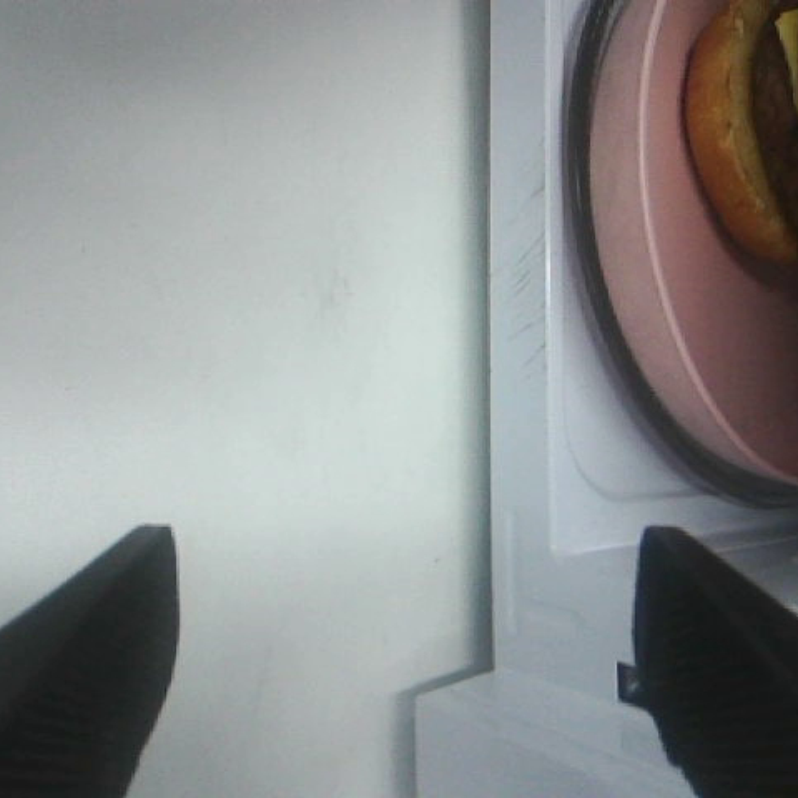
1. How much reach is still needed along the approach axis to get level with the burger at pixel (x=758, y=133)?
Roughly 19.4 centimetres.
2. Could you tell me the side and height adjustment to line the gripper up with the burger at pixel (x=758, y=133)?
Right: 12.4 centimetres and up: 4.5 centimetres.
